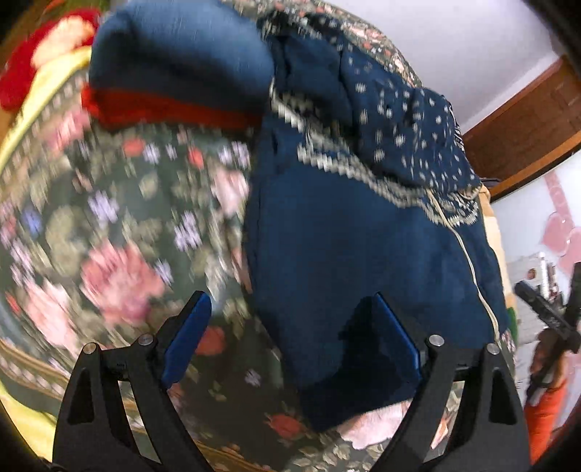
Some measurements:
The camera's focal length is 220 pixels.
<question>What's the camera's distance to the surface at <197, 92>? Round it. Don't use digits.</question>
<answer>fifteen centimetres</answer>
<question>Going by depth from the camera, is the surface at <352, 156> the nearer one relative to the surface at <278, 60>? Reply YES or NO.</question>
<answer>NO</answer>
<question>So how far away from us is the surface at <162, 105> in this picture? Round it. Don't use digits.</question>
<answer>sixteen centimetres</answer>
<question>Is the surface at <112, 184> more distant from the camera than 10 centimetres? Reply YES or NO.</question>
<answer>YES</answer>
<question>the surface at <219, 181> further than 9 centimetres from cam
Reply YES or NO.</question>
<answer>YES</answer>
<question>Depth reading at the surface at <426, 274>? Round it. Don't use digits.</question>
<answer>fifteen centimetres</answer>
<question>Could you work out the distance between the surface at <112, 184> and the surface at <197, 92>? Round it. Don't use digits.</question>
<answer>ten centimetres</answer>
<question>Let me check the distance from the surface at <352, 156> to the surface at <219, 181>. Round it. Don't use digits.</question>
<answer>thirteen centimetres</answer>
